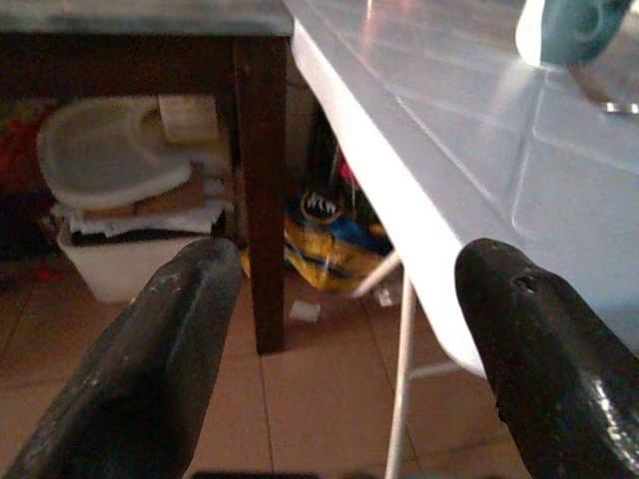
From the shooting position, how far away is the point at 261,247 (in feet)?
2.350

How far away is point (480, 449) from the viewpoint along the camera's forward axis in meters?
0.816

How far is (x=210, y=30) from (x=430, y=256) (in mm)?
370

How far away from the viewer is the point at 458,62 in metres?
0.350

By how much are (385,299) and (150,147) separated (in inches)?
26.70

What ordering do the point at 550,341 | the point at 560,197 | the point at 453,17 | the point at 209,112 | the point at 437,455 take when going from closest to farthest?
1. the point at 550,341
2. the point at 560,197
3. the point at 453,17
4. the point at 437,455
5. the point at 209,112

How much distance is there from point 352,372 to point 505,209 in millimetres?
800

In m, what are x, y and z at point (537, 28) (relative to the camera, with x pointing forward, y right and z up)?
(0.359, 0.189, 0.191)

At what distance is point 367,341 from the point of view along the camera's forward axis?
0.986m

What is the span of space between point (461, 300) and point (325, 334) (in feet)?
3.007

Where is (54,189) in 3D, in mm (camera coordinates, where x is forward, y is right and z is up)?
(876, -588, 117)

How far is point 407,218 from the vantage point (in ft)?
0.710

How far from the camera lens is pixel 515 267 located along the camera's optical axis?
0.084 m

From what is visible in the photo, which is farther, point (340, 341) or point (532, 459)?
point (340, 341)

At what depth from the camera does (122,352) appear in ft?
0.197

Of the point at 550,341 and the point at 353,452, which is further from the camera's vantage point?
the point at 353,452

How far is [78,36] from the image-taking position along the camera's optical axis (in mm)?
404

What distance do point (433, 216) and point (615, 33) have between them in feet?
0.865

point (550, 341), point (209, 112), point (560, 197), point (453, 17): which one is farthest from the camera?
point (209, 112)

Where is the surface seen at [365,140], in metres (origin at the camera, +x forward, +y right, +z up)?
(0.272, 0.027, 0.069)

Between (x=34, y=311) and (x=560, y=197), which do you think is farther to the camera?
(x=34, y=311)

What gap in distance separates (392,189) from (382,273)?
1.792ft

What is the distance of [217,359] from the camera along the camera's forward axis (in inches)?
3.32
